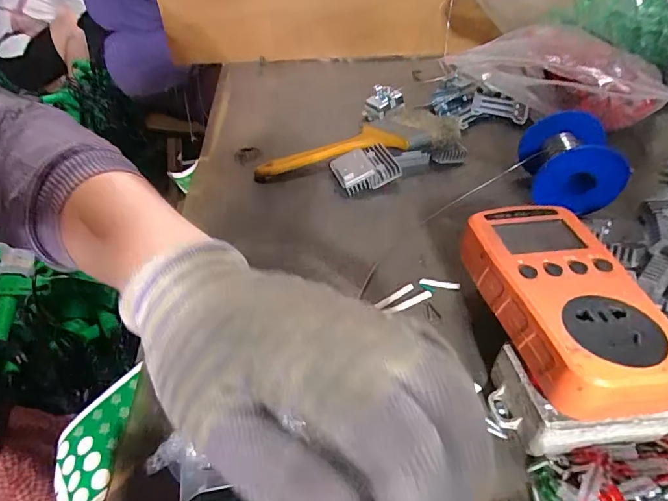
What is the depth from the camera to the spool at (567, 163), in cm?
37.0
